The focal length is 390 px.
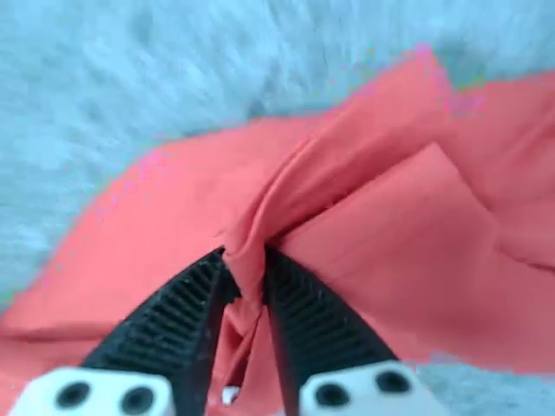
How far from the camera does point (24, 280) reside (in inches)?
6.40

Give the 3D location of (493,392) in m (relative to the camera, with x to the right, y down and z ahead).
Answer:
(0.101, 0.086, 0.179)

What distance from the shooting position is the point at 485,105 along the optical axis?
0.425 feet

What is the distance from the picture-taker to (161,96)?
0.443 ft

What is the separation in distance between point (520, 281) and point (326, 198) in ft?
0.26

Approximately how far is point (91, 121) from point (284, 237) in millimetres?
79

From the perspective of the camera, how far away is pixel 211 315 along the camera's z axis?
10.1cm

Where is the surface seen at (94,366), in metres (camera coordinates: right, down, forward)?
(-0.036, 0.033, 0.080)

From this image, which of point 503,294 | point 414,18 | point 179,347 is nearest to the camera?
point 179,347

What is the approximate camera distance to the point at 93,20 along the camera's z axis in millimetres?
126

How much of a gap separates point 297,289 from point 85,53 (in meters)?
0.10

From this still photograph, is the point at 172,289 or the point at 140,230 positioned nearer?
the point at 172,289

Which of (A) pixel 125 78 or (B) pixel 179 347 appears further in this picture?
(A) pixel 125 78

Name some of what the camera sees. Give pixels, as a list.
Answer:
- red shirt [390, 252]

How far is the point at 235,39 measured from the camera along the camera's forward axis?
128 mm

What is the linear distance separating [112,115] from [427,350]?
14.6 centimetres

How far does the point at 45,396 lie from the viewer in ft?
0.23

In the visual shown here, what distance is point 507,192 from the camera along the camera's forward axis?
0.453 ft
